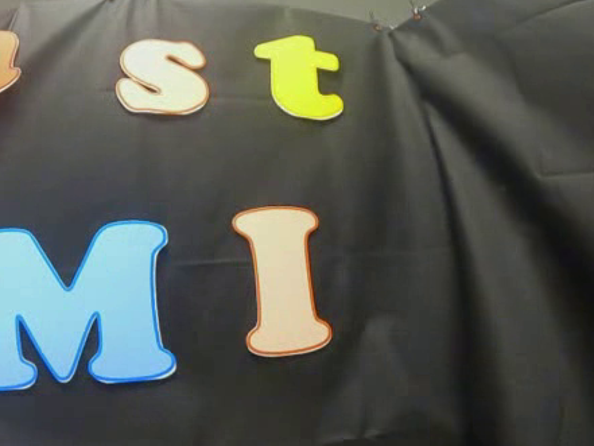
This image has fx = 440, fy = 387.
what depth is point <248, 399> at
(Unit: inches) 26.8in
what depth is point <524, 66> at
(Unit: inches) 27.7in
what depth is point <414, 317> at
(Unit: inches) 31.7in
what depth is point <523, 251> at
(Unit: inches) 26.8in
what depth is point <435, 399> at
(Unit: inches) 28.9in
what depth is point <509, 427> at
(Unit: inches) 23.6in
